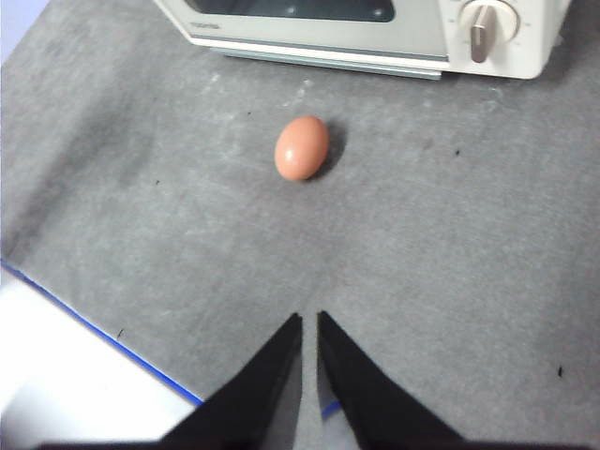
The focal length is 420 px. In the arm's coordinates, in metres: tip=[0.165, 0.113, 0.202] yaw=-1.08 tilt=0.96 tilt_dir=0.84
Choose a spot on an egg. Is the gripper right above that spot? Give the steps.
Egg: pixel (303, 142)
Where the gripper would land: (430, 399)
Gap right in the image ≈ -0.068 m
Gap up in the image ≈ 0.193 m
Image right, in the arm's axes = (cos(yaw), sin(yaw)) = (cos(-1.08), sin(-1.08)) = (0.471, -0.882)
Image up, in the arm's axes = (-sin(yaw), cos(yaw)) = (0.882, 0.471)
Move = gap right × image right + gap up × image up = -0.068 × (0.471, -0.882) + 0.193 × (0.882, 0.471) = (0.138, 0.151) m
Target = tip + move = (0.165, 0.113) + (0.138, 0.151) = (0.303, 0.264) m
Length of the move = √(0.138² + 0.151²) = 0.205 m
Lined up (within 0.02 m)? 0.205 ≥ 0.02, so no
